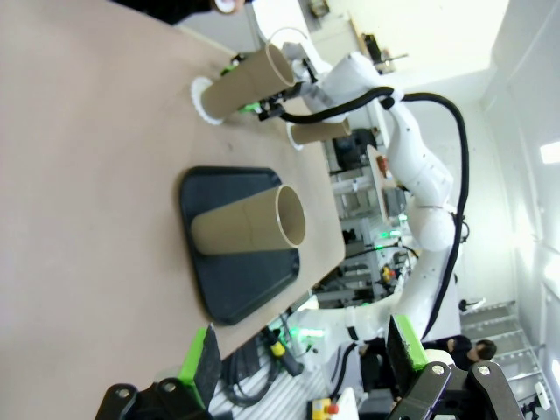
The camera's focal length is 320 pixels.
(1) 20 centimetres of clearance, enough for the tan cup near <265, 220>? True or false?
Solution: true
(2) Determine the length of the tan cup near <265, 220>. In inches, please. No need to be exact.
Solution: 7 inches
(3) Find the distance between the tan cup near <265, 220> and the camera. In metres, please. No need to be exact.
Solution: 0.39 metres
